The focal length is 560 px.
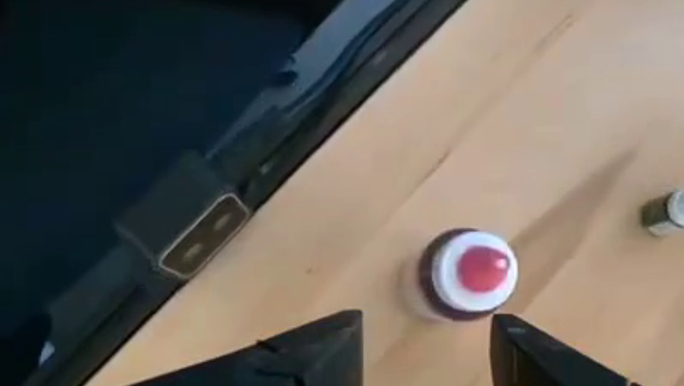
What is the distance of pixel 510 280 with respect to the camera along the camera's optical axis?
0.589ft

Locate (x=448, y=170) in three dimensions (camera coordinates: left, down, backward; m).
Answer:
(-0.055, -0.011, -0.283)

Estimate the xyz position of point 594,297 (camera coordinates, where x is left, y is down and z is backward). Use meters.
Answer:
(-0.128, 0.053, -0.269)

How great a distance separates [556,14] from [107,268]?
26.7 cm

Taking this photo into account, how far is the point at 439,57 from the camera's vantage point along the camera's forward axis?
0.29 m

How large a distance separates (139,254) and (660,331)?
9.79 inches

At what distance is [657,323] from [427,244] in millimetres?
124

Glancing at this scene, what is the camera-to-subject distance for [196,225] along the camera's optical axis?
0.22m

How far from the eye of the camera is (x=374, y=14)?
0.30 metres

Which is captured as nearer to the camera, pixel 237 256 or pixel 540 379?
pixel 540 379

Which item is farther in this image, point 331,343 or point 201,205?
point 201,205

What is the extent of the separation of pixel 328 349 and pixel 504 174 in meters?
0.22

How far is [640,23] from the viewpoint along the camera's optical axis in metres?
0.30

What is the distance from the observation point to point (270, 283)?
27.1 cm

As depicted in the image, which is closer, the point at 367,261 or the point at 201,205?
the point at 201,205

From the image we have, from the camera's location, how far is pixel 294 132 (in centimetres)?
28.3

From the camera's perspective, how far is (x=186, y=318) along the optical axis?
26.8 cm
